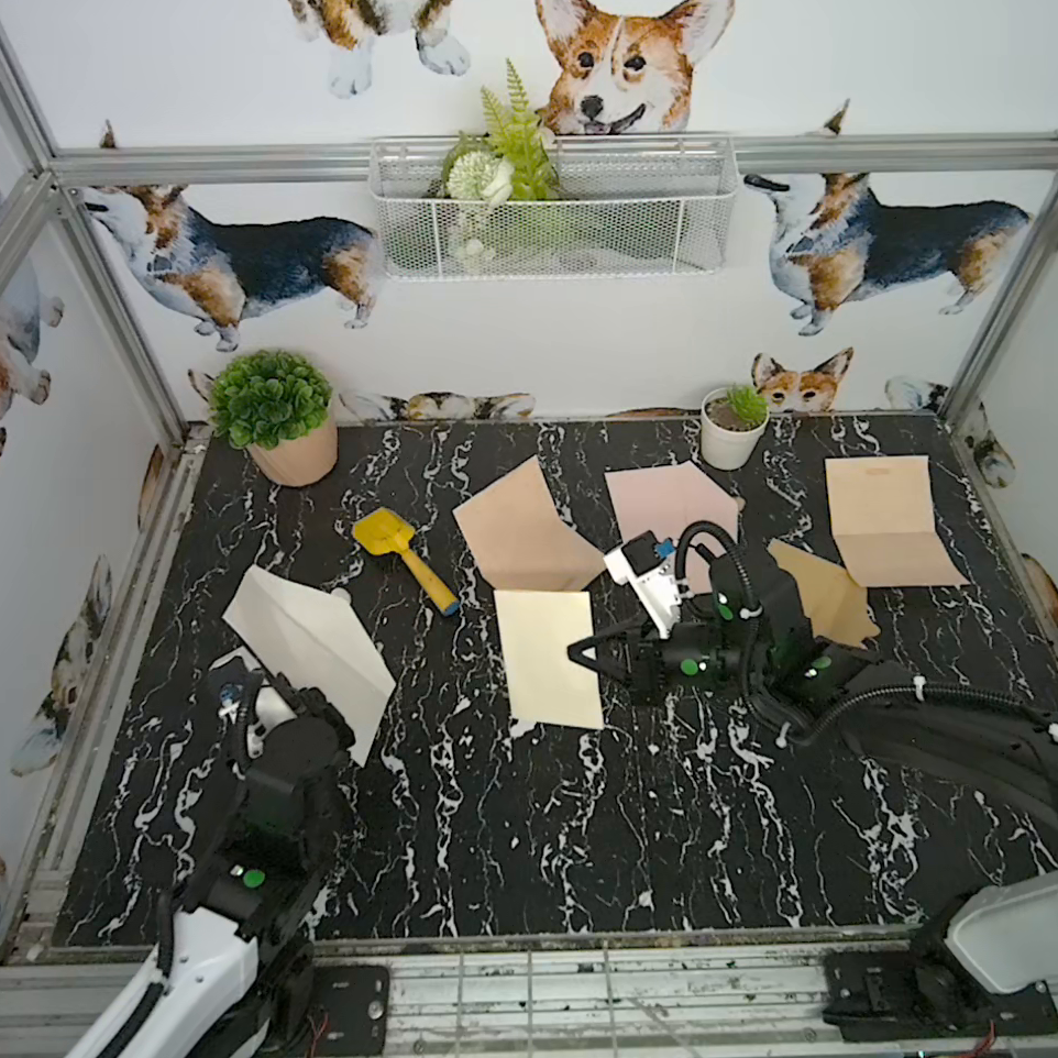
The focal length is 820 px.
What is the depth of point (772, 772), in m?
0.90
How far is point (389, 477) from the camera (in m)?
1.18
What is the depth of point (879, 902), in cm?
81.5
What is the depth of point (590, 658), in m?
0.80
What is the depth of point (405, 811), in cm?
87.4
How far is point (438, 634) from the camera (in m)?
1.02
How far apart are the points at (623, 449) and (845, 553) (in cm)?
34.2
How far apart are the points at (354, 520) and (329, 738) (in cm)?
50.6
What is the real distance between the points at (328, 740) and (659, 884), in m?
0.39
